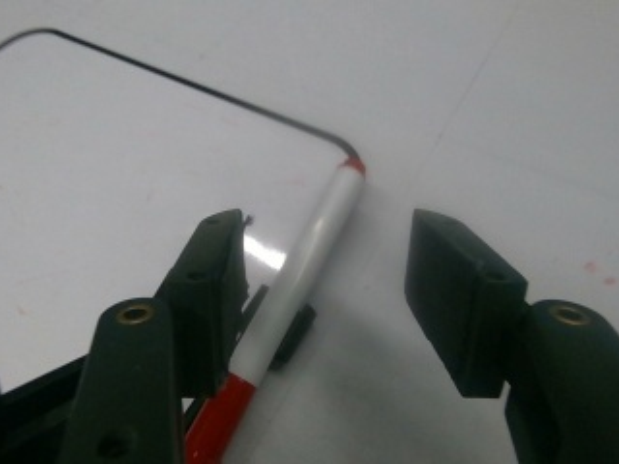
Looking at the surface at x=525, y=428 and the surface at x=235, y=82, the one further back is the surface at x=235, y=82.
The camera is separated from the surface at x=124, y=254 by 13.7 cm.
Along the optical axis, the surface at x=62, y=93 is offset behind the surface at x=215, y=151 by 2.5 cm.
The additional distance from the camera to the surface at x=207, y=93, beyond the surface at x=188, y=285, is 10.9 cm.
